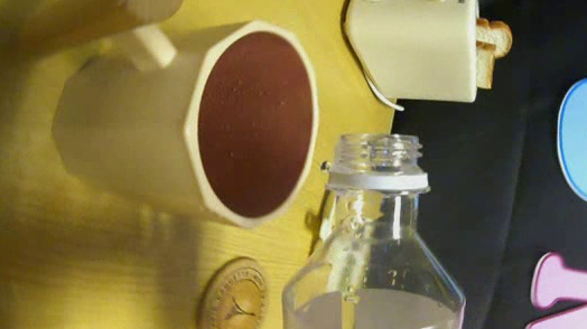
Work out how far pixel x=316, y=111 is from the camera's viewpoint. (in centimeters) approx. 16.6 cm
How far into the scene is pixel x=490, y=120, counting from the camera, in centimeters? approx. 62.6 cm
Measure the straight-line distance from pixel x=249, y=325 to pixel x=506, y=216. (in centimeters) approx. 51.4 cm
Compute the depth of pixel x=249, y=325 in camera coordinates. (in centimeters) approx. 27.0 cm
